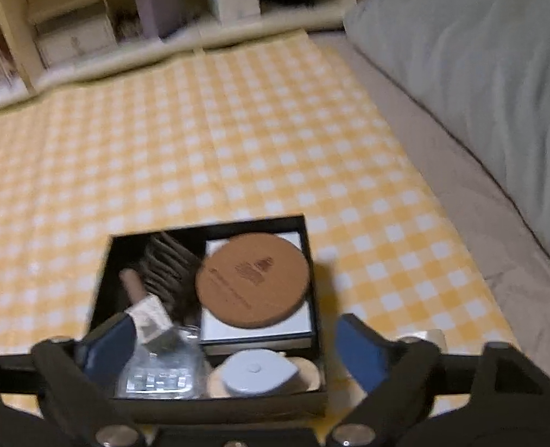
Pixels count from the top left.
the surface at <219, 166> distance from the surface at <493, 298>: 36.5 centimeters.
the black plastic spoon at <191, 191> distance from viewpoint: No black plastic spoon visible.
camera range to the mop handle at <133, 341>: Not visible.
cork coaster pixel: <252, 274>
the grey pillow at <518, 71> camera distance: 43.0 centimeters.
